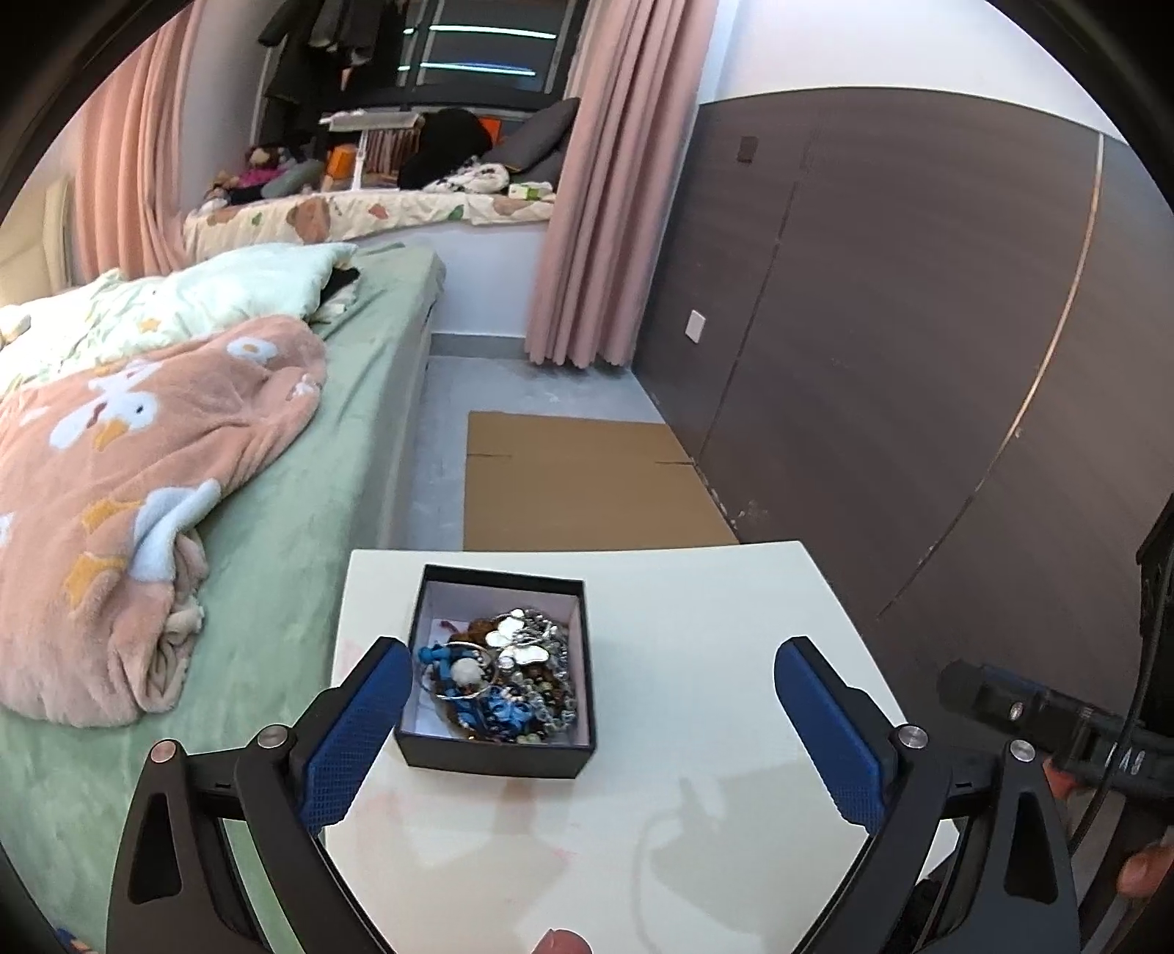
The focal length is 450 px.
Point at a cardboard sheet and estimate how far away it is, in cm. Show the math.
Position in the image: (544, 481)
Edges: (466, 481), (703, 484)
Size in the image = sqrt((703 - 466)^2 + (484 - 481)^2) = 237 px
Physical size ≈ 66.7 cm
Distance from the camera = focal length * physical size / size in the image = 450 * 66.7 / 237 = 126.6 cm
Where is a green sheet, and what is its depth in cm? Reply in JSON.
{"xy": [283, 538], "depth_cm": 32.9}
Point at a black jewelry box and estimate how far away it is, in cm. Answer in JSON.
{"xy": [458, 597], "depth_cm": 29.0}
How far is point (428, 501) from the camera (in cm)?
103.5
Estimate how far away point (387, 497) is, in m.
0.64
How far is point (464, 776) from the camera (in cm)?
22.7
